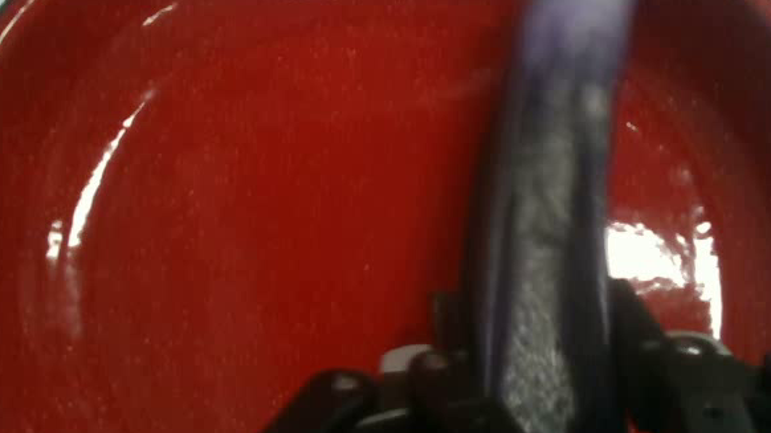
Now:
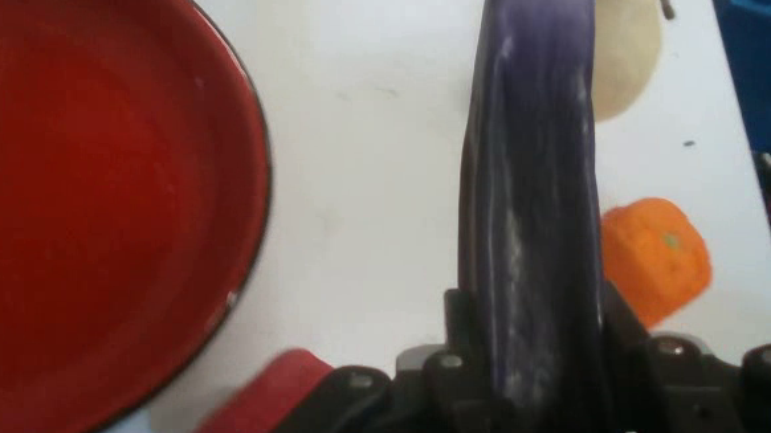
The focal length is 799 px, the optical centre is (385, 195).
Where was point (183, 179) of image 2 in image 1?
[671, 118]
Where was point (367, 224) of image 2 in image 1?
out of view
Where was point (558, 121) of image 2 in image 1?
moved
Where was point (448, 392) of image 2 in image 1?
on the gripper
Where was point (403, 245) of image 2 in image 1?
out of view
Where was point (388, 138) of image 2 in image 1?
out of view
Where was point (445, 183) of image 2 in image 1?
out of view
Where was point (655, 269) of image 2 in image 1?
out of view
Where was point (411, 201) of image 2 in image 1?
out of view
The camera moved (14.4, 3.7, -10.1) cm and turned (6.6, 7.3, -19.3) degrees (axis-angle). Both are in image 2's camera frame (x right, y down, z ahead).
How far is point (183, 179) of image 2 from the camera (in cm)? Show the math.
In image 1: (671, 118)
Lens distortion: small
Without the rotation = (671, 118) rotated by (-6.6, -7.3, 19.3) degrees = (557, 289)
Disparity in x = 557 − 183 = 374 px
Pixels from centre = 557 − 385 = 172 px
Depth = (focal length × move right − pixels from centre × move ahead) ÷ disparity = (799 × 14.4 − 172 × (-10.1)) ÷ 374 = (11505.6 − (-1737.2)) ÷ 374 = 13242.8 ÷ 374 = 35.4 cm
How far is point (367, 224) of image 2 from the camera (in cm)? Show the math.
In image 1: out of view, so can't triangulate
Estimated depth ≈ 38.5 cm
